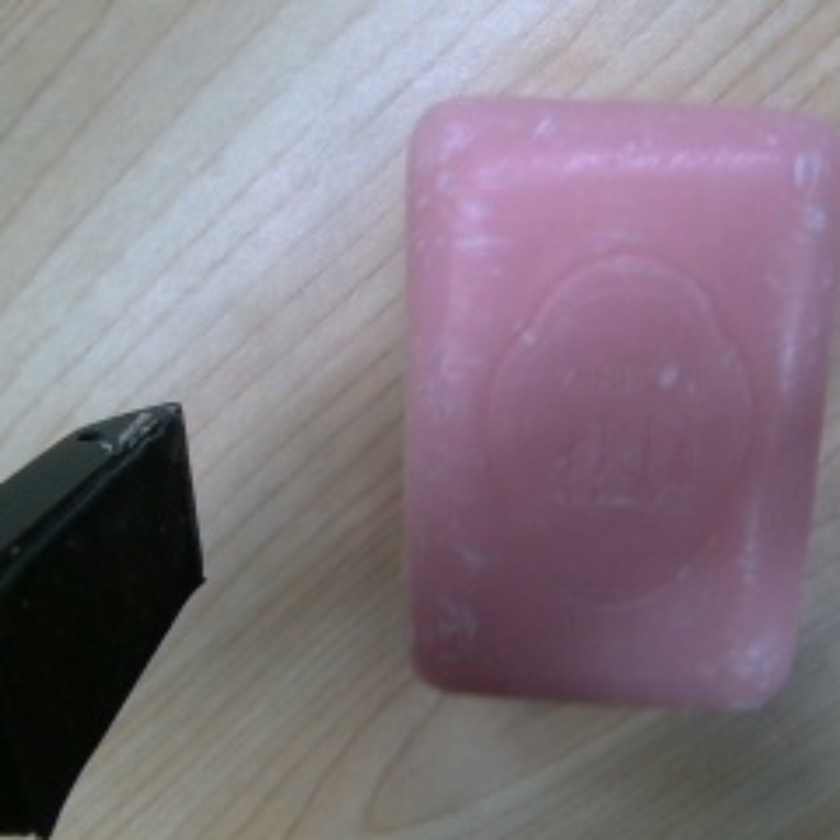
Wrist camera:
true width of the pink soap bar at pixel (628, 229)	4.9 cm
the pink soap bar at pixel (628, 229) tip-to-tip length	7.2 cm
depth reading for the pink soap bar at pixel (628, 229)	8.4 cm
